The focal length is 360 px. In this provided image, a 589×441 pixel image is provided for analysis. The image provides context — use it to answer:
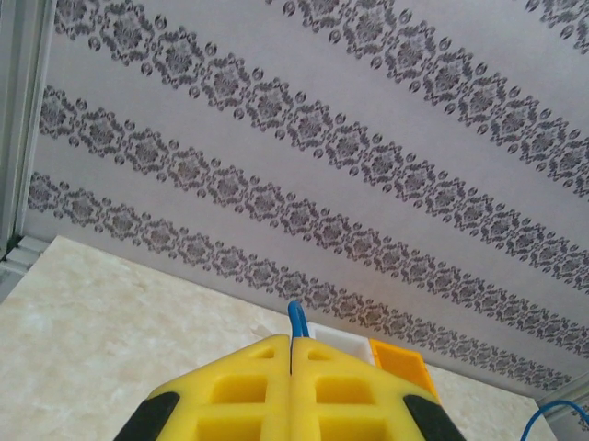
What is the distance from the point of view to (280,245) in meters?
0.595

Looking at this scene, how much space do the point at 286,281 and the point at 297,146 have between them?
255mm

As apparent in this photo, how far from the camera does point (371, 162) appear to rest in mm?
512

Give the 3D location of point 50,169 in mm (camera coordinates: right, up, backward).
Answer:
(-334, 76, -502)

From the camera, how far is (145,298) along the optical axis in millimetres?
564

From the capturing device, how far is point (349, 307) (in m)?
0.685

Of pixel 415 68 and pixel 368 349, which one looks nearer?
pixel 415 68

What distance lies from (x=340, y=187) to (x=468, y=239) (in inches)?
9.58

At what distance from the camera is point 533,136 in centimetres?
49.4

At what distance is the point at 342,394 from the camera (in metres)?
0.073

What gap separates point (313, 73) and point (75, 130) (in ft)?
1.038

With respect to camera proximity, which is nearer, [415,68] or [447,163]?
[415,68]

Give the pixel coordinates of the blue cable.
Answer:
[294,317]

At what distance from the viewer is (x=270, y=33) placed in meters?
0.413

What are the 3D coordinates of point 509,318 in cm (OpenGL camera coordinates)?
(44.2, -19.0, -71.6)

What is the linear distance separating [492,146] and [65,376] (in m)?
0.629

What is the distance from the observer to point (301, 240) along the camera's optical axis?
590 mm

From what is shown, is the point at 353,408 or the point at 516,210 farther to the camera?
the point at 516,210
